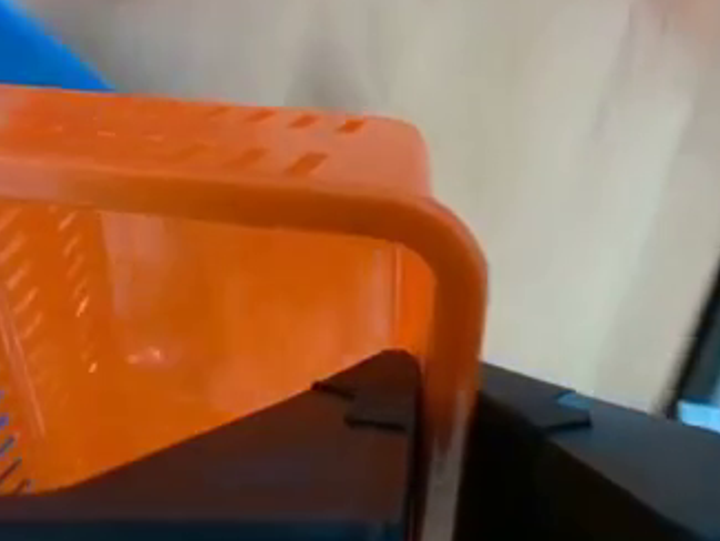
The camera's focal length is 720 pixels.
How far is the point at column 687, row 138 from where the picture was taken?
35.7 cm
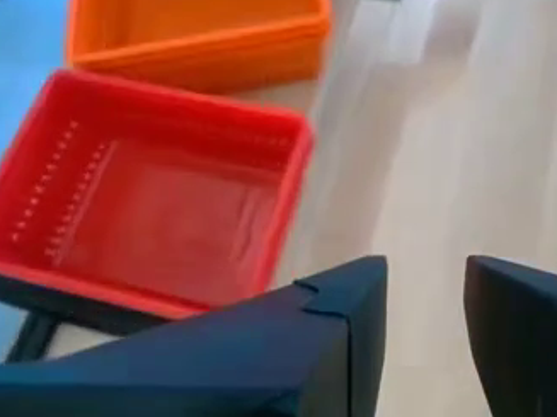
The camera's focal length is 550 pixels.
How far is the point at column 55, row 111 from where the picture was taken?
34.5 cm
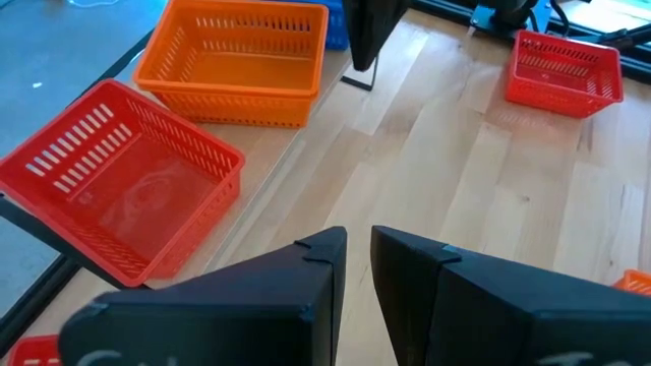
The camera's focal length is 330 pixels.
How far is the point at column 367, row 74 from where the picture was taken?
56.5 cm
